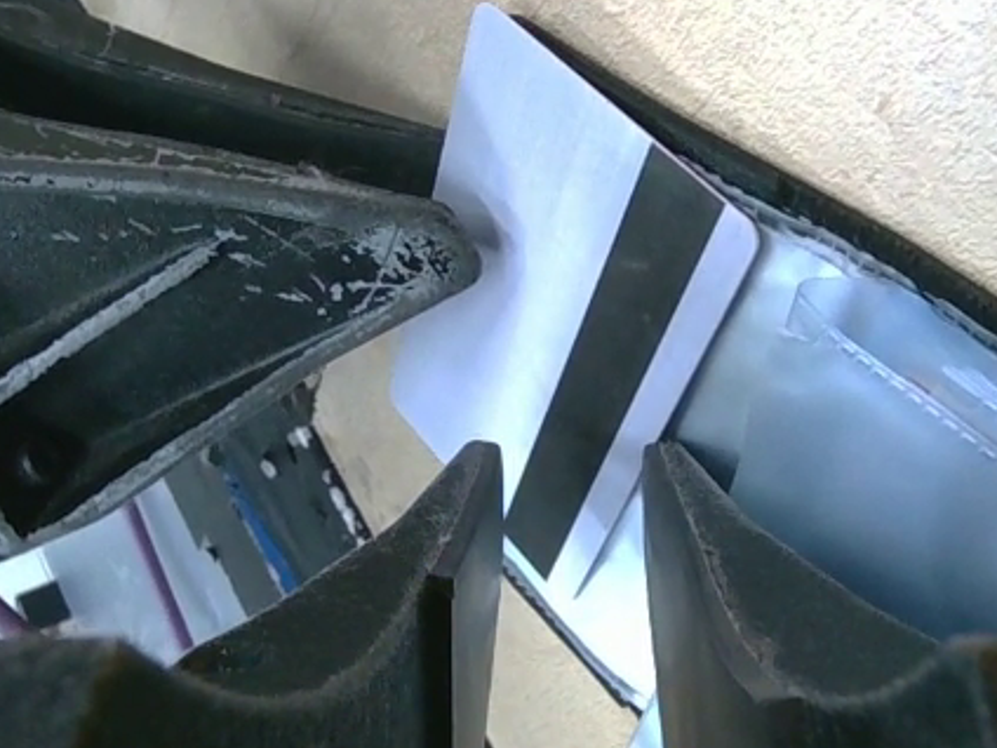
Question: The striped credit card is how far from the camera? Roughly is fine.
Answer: Around 16 centimetres.

